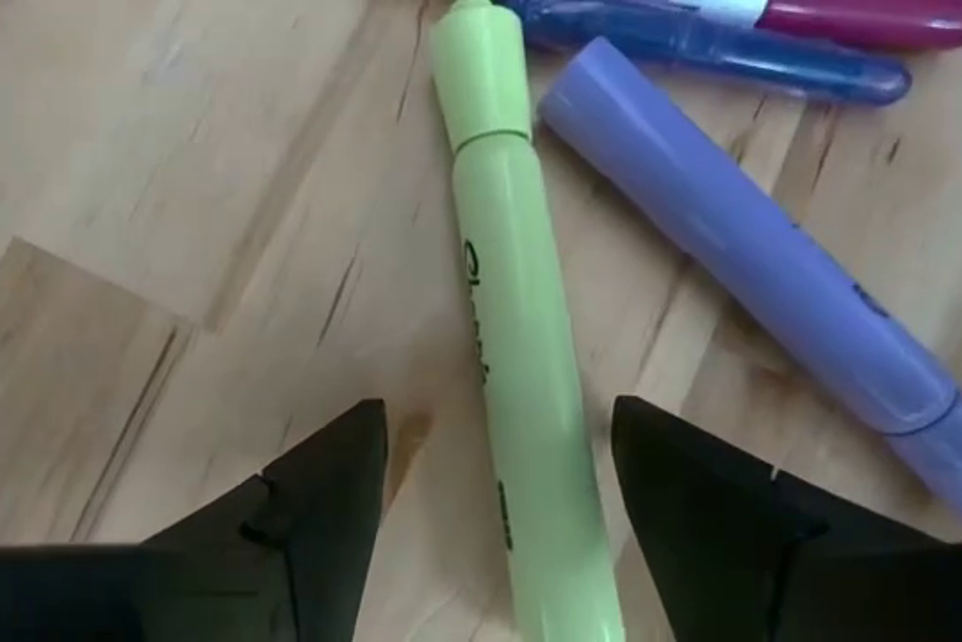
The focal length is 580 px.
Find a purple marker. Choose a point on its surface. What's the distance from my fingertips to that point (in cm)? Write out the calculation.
Where the fingertips would meet: pixel (507, 420), depth ≈ 10.9 cm
Purple marker: pixel (611, 115), depth ≈ 10.4 cm
Forward = object depth − fingertip depth = 10.4 − 10.9 = -0.5 cm
Right of the fingertips ≈ 1.8 cm
Down from the fingertips ≈ -5.6 cm
Straight-line distance = √(forward² + right² + down²) = √((-0.5)² + 1.8² + (-5.6)²) = 5.9 cm
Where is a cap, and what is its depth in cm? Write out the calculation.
Location: (478, 34)
Edges: (436, 78), (524, 65)
Apparent span = √((524 − 436)² + (78 − 65)²) = 89 px
Real span ≈ 1.6 cm
Distance from the camera = focal length × real span ÷ apparent span = 580 × 1.6 ÷ 89 = 10.4 cm
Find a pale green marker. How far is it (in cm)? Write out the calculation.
Location: (565, 591)
Edges: (479, 329), (567, 316)
Apparent span = √((567 − 479)² + (329 − 316)²) = 89 px
Real span ≈ 1.5 cm
Distance from the camera = focal length × real span ÷ apparent span = 580 × 1.5 ÷ 89 = 9.8 cm
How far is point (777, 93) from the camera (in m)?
0.123
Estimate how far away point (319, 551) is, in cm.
6.9
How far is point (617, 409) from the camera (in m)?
0.103
